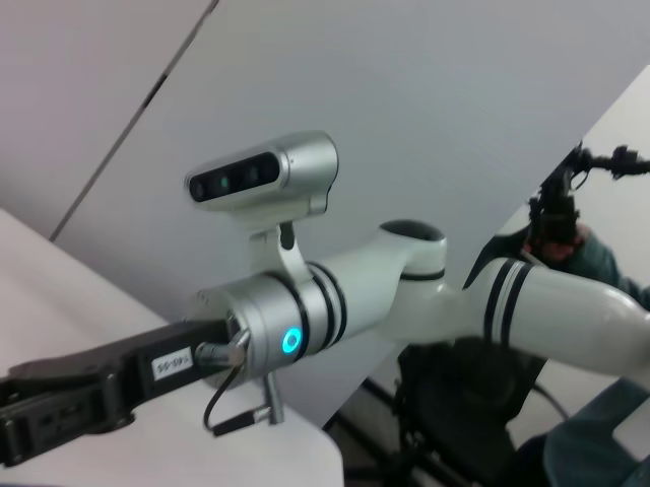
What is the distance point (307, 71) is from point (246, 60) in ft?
0.205

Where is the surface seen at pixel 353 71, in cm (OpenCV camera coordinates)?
(3.7, -18.1, 63.3)

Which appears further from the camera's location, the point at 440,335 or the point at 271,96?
the point at 271,96

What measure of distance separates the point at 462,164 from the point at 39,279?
0.439m

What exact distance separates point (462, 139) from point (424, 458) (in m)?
1.599

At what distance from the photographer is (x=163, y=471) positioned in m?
0.485

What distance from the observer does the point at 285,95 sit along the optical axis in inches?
25.19

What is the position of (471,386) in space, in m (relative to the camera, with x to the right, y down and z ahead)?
(0.534, 0.482, 2.161)

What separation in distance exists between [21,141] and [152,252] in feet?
0.571

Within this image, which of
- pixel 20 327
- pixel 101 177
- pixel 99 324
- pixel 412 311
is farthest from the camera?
pixel 101 177

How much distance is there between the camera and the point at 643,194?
2.182m

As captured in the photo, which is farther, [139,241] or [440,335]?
[139,241]

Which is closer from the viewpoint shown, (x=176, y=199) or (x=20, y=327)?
(x=20, y=327)

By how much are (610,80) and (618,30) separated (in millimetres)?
49

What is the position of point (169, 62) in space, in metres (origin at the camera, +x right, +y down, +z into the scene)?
(-0.150, -0.187, 0.627)

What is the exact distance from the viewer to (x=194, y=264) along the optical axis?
69.4 cm

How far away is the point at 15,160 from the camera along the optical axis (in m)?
0.654

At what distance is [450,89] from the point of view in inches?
25.23

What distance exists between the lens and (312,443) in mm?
671

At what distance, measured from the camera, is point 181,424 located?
21.48 inches

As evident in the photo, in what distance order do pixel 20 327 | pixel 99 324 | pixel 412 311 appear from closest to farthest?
1. pixel 412 311
2. pixel 20 327
3. pixel 99 324

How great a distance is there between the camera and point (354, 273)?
394 mm

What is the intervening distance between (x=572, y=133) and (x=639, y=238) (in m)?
1.796
